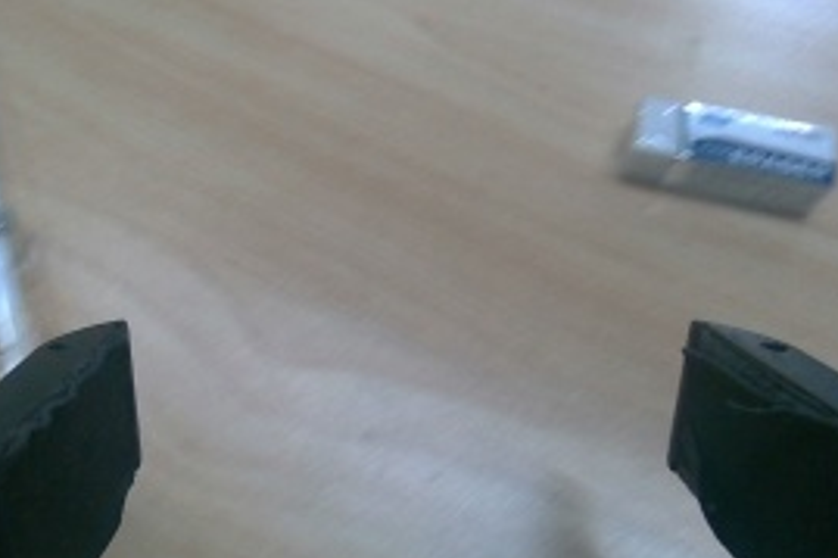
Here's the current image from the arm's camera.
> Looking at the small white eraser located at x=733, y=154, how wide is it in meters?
About 0.021 m.
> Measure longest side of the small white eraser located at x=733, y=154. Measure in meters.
About 0.045 m.
